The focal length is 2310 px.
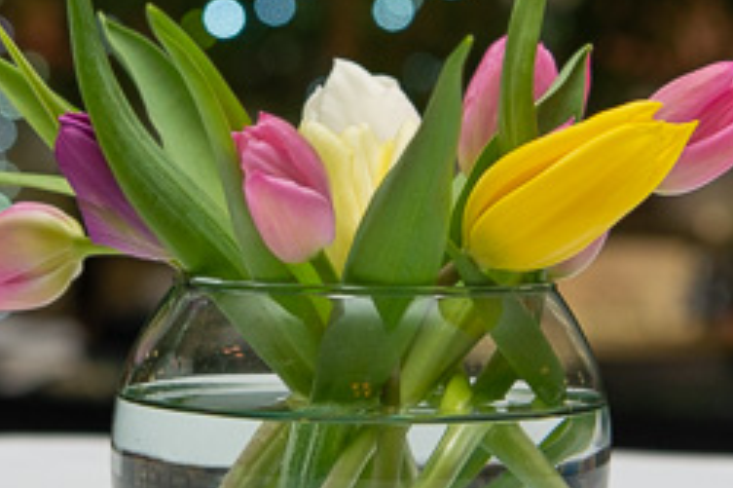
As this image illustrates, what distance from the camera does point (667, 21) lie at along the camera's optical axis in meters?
7.60

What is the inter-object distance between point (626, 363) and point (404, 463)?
2.48 m

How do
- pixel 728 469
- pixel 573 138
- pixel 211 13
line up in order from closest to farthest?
pixel 573 138, pixel 728 469, pixel 211 13

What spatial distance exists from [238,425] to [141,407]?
0.16 feet

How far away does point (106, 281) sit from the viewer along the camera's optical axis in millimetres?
8082

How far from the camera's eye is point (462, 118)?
802 millimetres

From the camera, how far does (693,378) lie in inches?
111

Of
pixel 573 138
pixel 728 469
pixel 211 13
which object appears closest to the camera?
pixel 573 138

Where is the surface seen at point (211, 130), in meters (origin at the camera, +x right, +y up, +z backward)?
(-0.05, 0.04, -0.80)

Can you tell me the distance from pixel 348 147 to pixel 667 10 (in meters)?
6.94

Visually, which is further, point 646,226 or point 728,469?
point 646,226

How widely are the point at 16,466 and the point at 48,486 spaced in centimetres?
9

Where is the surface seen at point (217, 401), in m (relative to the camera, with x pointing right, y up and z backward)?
(-0.05, -0.06, -0.81)

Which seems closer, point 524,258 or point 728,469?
point 524,258

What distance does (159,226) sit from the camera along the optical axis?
809 mm

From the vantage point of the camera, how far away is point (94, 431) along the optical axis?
7.81 ft

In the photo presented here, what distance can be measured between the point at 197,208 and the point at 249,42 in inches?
251

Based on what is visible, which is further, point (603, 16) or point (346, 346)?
point (603, 16)

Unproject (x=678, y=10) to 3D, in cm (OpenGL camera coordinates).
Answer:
(103, 77, -763)

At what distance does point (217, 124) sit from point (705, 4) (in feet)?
22.9

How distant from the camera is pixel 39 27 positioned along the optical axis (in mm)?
7183

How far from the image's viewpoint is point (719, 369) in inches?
121

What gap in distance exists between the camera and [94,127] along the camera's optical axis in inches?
31.2
